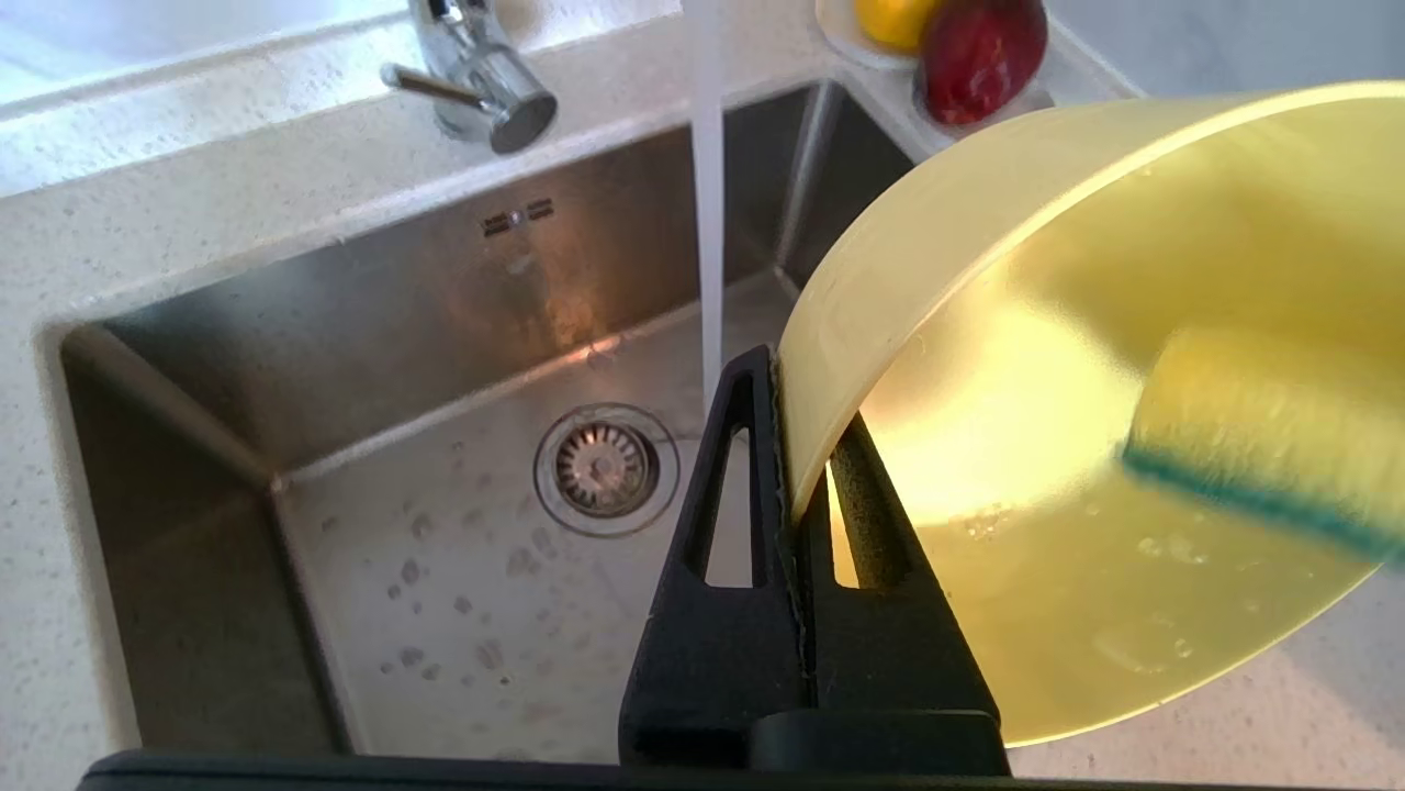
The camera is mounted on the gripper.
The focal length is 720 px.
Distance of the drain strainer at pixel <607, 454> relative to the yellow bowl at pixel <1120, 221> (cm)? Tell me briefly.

49.0 cm or so.

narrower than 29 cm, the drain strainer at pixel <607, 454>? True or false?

true

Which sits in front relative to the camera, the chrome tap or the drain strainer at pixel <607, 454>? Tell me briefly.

Going with the chrome tap.

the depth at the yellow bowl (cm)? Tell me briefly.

Depth: 16.4 cm.

